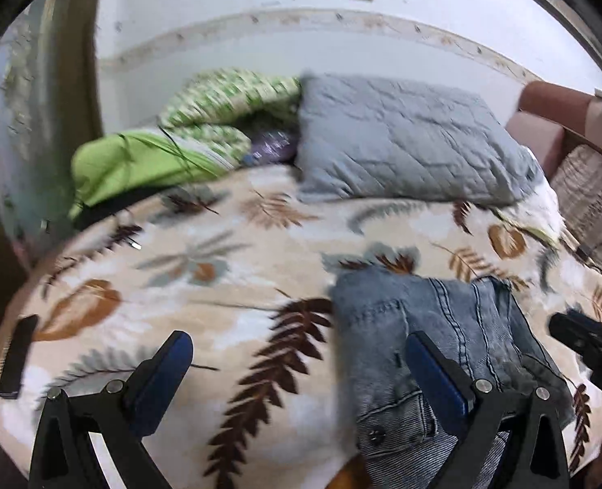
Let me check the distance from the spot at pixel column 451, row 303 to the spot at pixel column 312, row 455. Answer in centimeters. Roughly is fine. ~17 cm
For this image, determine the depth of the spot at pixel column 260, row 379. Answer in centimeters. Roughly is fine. ~18 cm
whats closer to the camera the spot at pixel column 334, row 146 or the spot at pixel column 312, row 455 the spot at pixel column 312, row 455
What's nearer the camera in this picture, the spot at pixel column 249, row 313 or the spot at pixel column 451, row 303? the spot at pixel column 451, row 303
